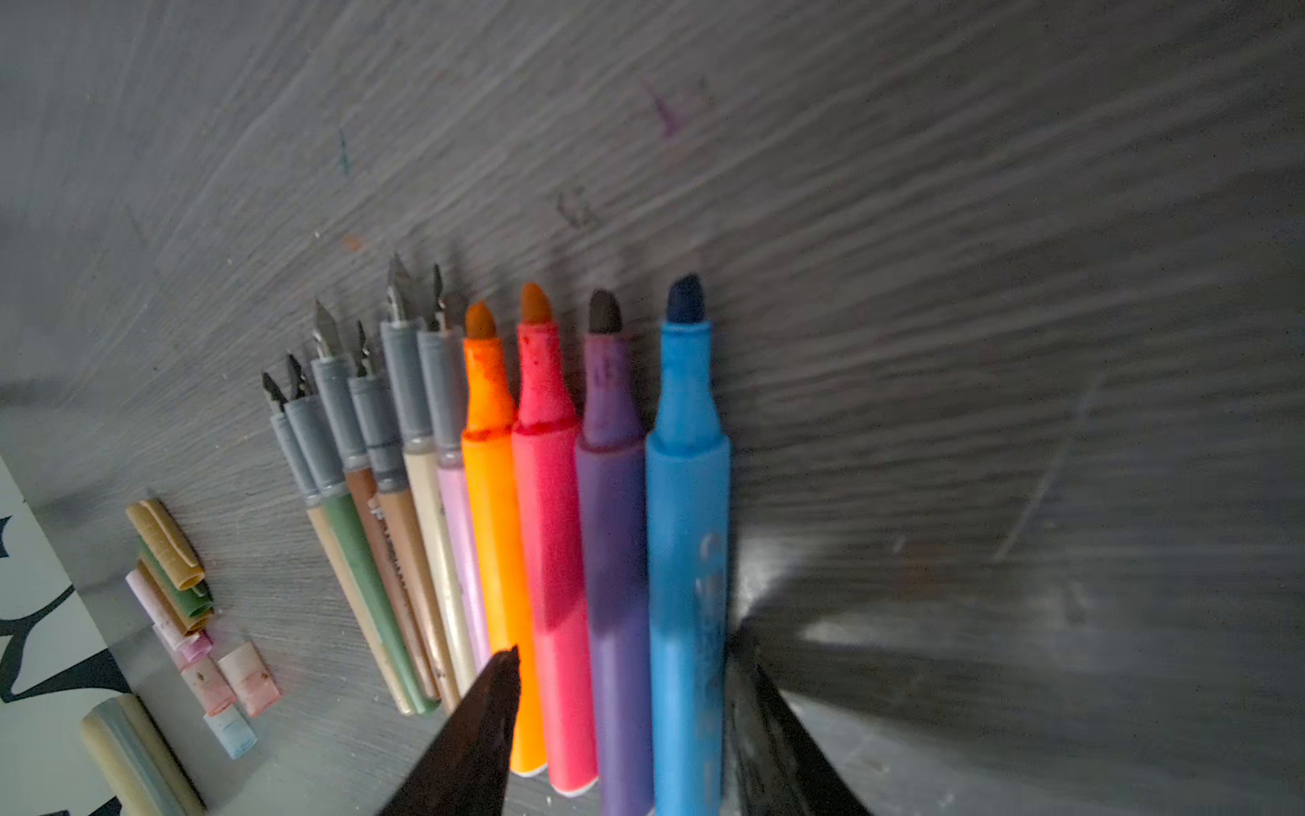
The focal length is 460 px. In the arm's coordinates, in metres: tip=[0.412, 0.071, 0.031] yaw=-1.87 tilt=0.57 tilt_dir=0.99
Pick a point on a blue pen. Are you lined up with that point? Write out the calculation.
Blue pen: pixel (686, 440)
Spot straight below the gripper: (623, 668)
Gap right in the picture ≈ 0.011 m
Gap up in the picture ≈ 0.049 m
Picture right, in the arm's axes = (cos(yaw), sin(yaw)) = (cos(-1.87), sin(-1.87)) = (-0.295, -0.956)
Picture up, in the arm's axes = (-sin(yaw), cos(yaw)) = (0.956, -0.295)
Move = gap right × picture right + gap up × picture up = 0.011 × (-0.295, -0.956) + 0.049 × (0.956, -0.295) = (0.044, -0.025) m
Target = tip + move = (0.412, 0.071) + (0.044, -0.025) = (0.456, 0.046) m
Length of the move = √(0.044² + (-0.025)²) = 0.051 m
Lined up (within 0.02 m)? 0.051 ≥ 0.02, so no
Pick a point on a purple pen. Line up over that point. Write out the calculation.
Purple pen: pixel (609, 446)
Spot straight below the gripper: (623, 668)
Gap right in the picture ≈ -0.004 m
Gap up in the picture ≈ 0.046 m
Picture right, in the arm's axes = (cos(yaw), sin(yaw)) = (cos(-1.87), sin(-1.87)) = (-0.295, -0.956)
Picture up, in the arm's axes = (-sin(yaw), cos(yaw)) = (0.956, -0.295)
Move = gap right × picture right + gap up × picture up = -0.004 × (-0.295, -0.956) + 0.046 × (0.956, -0.295) = (0.045, -0.010) m
Target = tip + move = (0.412, 0.071) + (0.045, -0.010) = (0.457, 0.061) m
Length of the move = √(0.045² + (-0.010)²) = 0.046 m
Lined up already (within 0.02 m)? 0.046 ≥ 0.02, so no
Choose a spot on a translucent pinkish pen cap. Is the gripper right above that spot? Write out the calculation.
Translucent pinkish pen cap: pixel (247, 672)
Spot straight below the gripper: (623, 668)
Gap right in the picture ≈ -0.247 m
Gap up in the picture ≈ -0.134 m
Picture right, in the arm's axes = (cos(yaw), sin(yaw)) = (cos(-1.87), sin(-1.87)) = (-0.295, -0.956)
Picture up, in the arm's axes = (-sin(yaw), cos(yaw)) = (0.956, -0.295)
Move = gap right × picture right + gap up × picture up = -0.247 × (-0.295, -0.956) + (-0.134) × (0.956, -0.295) = (-0.055, 0.276) m
Target = tip + move = (0.412, 0.071) + (-0.055, 0.276) = (0.357, 0.347) m
Length of the move = √((-0.055)² + 0.276²) = 0.281 m
Lined up (within 0.02 m)? 0.281 ≥ 0.02, so no
